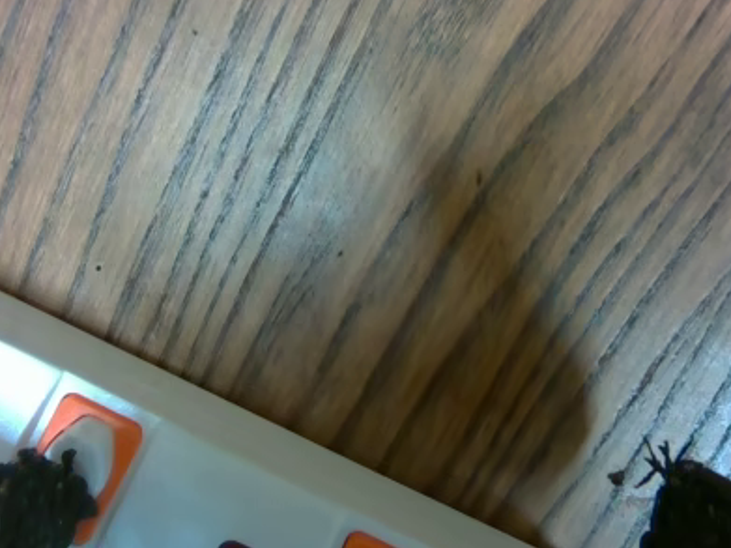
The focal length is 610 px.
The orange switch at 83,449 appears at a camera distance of 4.0 in.
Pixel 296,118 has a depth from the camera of 4.4 in.
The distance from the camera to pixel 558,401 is 4.5 in.
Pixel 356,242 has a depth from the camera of 4.5 in.
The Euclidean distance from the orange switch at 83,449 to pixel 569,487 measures 3.5 in.
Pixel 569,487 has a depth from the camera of 4.6 in.
